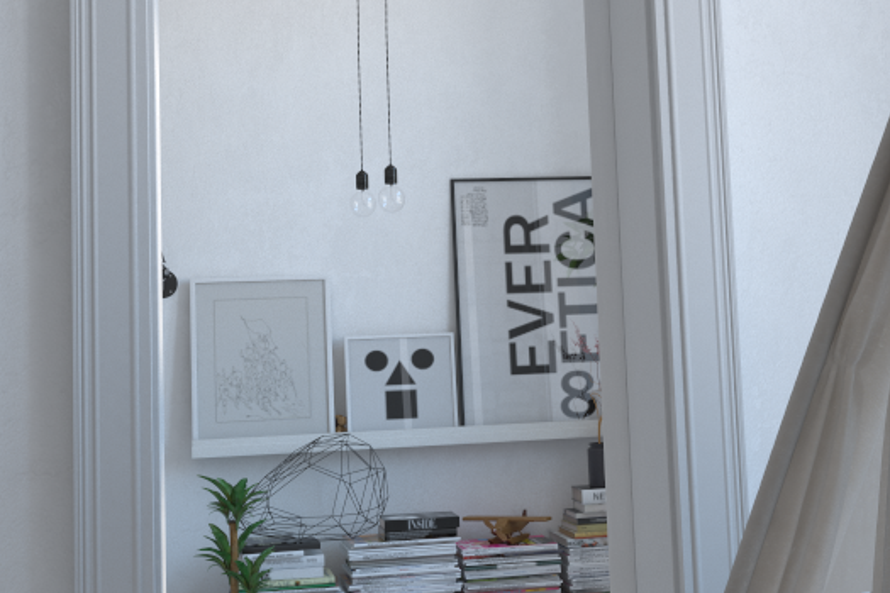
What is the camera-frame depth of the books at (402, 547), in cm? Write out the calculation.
Edges: (346, 551), (456, 547)
True size across the line of sight ≈ 34.8 cm
Size in the image = sqrt((456 - 346)^2 + (551 - 547)^2) = 110 px
Focal length ≈ 1500 px
Depth = focal length * true size / size in the image = 1500 * 34.8 / 110 = 474.5 cm
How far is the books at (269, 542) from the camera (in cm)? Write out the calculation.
Edges: (244, 544), (303, 541)
True size across the line of sight ≈ 18.2 cm
Size in the image = sqrt((303 - 244)^2 + (544 - 541)^2) = 59 px
Depth = focal length * true size / size in the image = 1500 * 18.2 / 59 = 462.7 cm
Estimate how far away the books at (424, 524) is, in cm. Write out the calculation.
Edges: (379, 528), (459, 523)
True size across the line of sight ≈ 25.4 cm
Size in the image = sqrt((459 - 379)^2 + (528 - 523)^2) = 80 px
Depth = focal length * true size / size in the image = 1500 * 25.4 / 80 = 476.2 cm
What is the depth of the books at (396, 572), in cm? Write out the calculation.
Edges: (348, 576), (460, 576)
True size across the line of sight ≈ 35.2 cm
Size in the image = 460 - 348 = 112 px
Depth = focal length * true size / size in the image = 1500 * 35.2 / 112 = 471.4 cm
